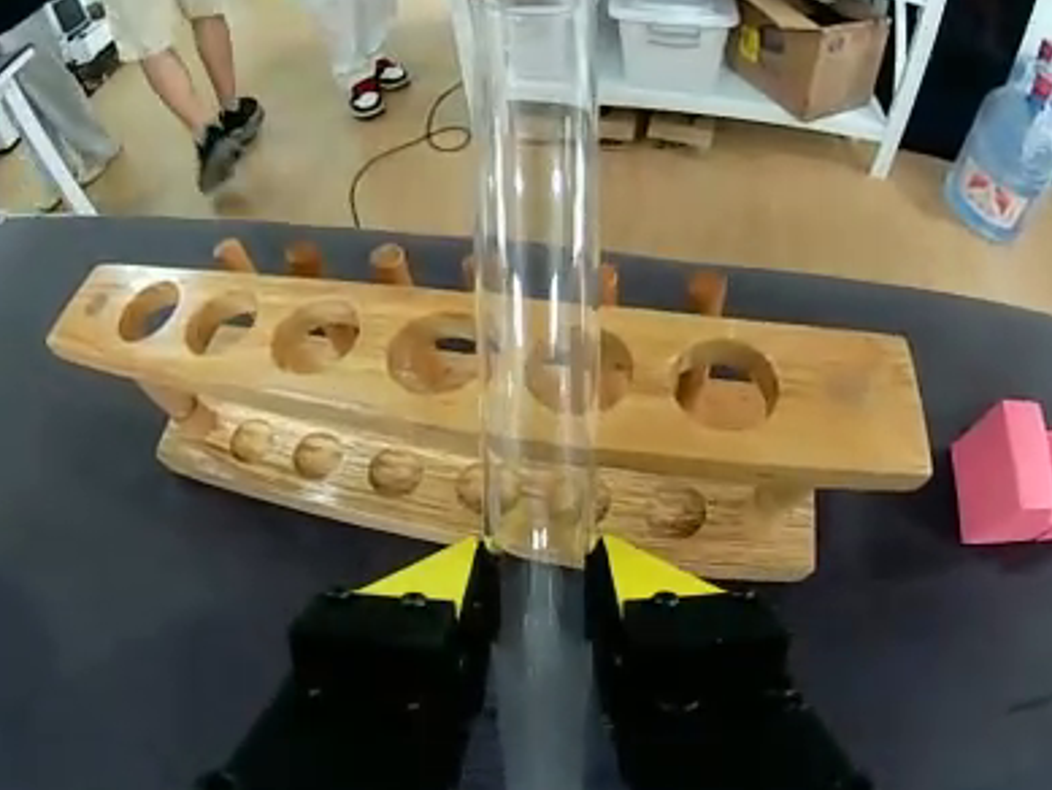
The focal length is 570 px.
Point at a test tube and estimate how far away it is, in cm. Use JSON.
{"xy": [534, 109], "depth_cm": 10.0}
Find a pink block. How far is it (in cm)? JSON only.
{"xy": [1004, 469], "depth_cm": 14.4}
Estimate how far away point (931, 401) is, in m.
0.195
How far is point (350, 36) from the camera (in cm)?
146.5
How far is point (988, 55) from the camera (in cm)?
108.3
